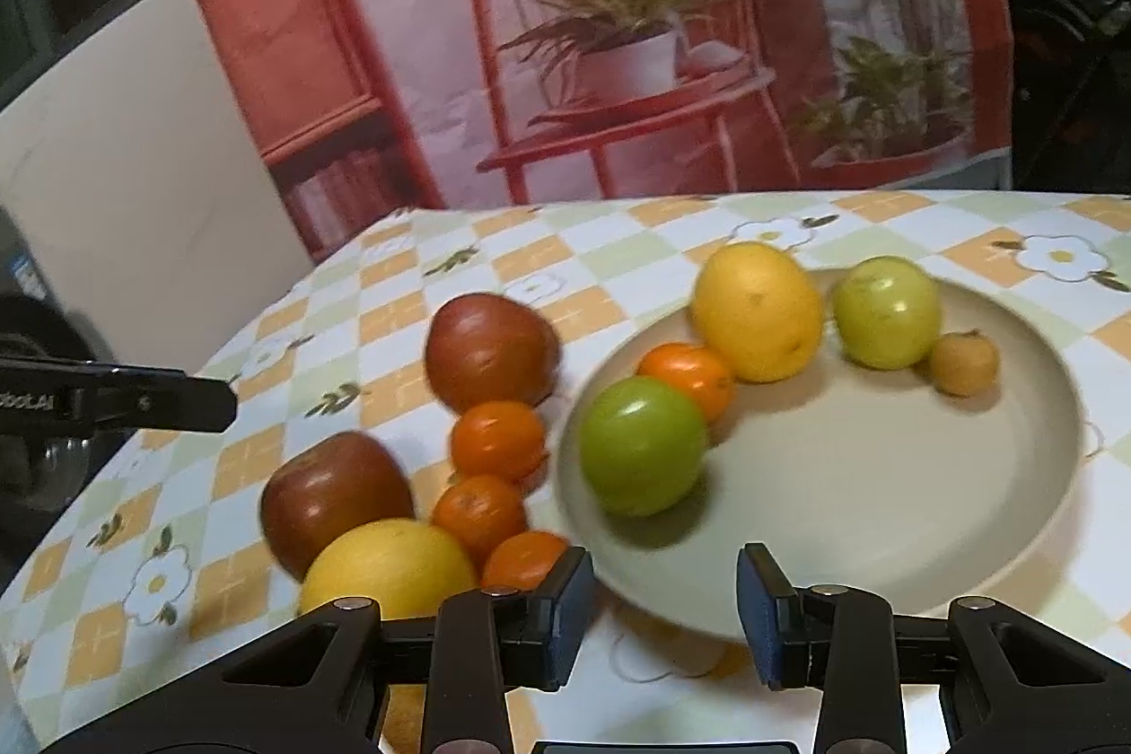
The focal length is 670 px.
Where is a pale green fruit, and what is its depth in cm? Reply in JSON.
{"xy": [887, 312], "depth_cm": 25.4}
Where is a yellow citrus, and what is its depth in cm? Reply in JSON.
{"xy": [757, 312], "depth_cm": 25.7}
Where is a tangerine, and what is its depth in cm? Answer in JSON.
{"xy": [689, 380], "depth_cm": 25.7}
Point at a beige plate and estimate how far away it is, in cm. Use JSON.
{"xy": [984, 494], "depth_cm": 21.2}
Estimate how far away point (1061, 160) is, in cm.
110.3
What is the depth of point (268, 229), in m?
1.066
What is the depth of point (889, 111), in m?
1.022
